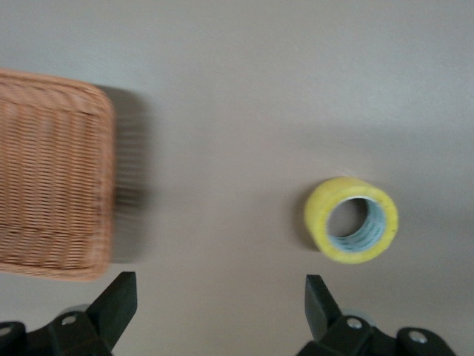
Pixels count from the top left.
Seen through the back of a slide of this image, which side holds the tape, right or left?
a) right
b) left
b) left
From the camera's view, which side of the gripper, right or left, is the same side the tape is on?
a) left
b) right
b) right
